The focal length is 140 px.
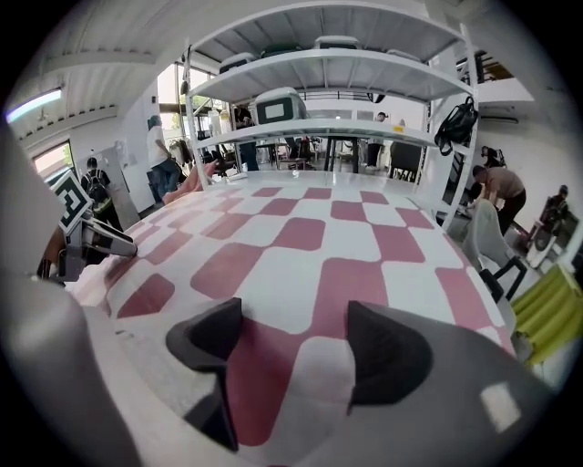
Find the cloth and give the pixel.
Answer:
[318, 237]

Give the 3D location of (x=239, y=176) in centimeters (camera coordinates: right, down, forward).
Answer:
(-47.1, -52.2, 117.4)

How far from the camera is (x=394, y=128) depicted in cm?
52.0

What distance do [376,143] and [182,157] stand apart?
5.89m

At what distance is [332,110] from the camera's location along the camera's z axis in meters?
5.19

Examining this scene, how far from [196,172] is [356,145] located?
2.24 metres

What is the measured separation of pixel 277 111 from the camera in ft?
2.28

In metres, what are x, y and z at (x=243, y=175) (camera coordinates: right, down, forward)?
(-0.434, -0.537, 1.195)

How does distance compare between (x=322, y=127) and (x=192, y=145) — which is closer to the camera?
(x=322, y=127)

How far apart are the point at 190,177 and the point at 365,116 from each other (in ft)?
24.00

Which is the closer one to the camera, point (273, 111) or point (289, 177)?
point (273, 111)

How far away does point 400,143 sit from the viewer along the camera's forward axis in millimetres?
1206

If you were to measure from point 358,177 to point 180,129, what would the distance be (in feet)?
17.63

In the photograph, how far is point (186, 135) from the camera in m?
3.30

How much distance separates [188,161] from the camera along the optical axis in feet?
11.39

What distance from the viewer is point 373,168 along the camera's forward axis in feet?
12.70

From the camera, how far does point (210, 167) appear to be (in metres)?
1.44

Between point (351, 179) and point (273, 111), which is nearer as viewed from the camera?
point (273, 111)
